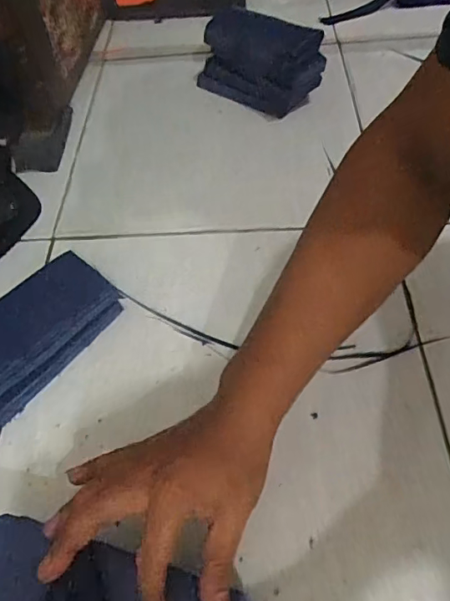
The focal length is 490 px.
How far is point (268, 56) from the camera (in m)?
0.678
